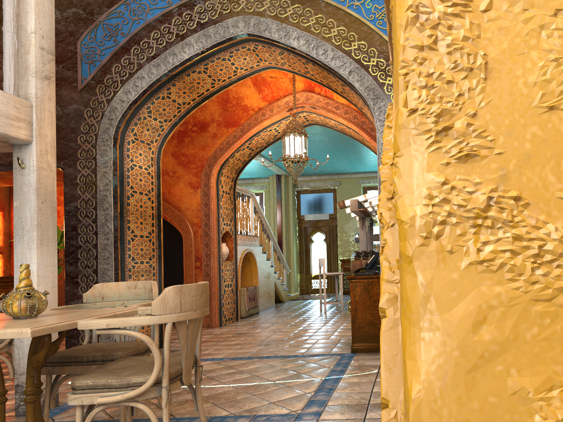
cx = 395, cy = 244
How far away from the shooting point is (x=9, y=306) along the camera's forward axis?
2792mm

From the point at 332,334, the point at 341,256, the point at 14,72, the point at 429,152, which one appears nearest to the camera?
the point at 429,152

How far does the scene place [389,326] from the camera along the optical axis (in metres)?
0.56

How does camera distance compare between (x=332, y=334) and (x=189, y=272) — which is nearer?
(x=332, y=334)

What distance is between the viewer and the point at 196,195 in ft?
31.6

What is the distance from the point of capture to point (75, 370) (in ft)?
11.2

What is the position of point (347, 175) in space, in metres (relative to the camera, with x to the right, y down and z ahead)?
(-1.77, -2.57, 17.30)

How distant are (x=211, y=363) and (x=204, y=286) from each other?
353 centimetres

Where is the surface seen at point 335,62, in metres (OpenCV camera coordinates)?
(-0.83, -2.43, 6.23)

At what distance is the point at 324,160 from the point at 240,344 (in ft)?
28.1

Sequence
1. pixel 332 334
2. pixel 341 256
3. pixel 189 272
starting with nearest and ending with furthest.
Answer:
pixel 332 334 < pixel 189 272 < pixel 341 256

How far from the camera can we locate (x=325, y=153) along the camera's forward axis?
13.9m

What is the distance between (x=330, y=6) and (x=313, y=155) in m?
7.87

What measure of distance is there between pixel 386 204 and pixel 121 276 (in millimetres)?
6918

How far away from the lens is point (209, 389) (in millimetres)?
4824

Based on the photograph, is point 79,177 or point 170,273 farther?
point 170,273

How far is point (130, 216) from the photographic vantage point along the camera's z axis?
670 centimetres

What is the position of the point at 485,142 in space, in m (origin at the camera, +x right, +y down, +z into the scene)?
(0.09, -0.10, 0.45)

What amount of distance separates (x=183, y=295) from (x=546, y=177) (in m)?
2.76

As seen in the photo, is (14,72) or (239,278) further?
(239,278)

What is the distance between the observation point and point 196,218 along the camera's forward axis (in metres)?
9.64

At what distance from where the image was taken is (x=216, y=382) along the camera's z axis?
200 inches

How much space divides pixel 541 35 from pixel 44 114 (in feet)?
17.5
